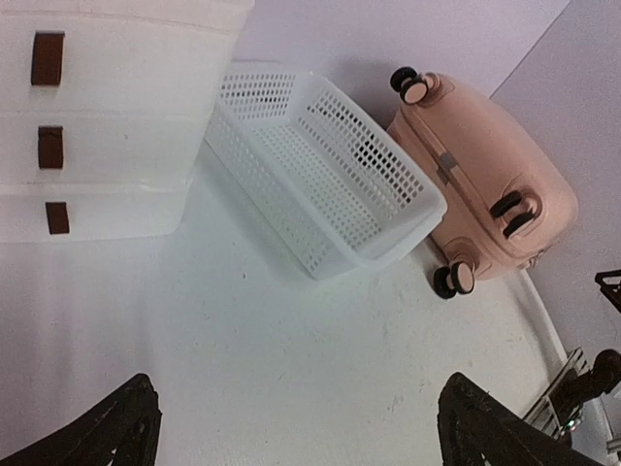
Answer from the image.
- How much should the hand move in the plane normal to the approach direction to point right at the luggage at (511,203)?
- Right 29.3 cm, down 5.3 cm
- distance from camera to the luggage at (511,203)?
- 39.9 cm
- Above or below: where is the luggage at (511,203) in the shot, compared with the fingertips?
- Above
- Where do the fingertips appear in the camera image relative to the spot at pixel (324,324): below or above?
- Below
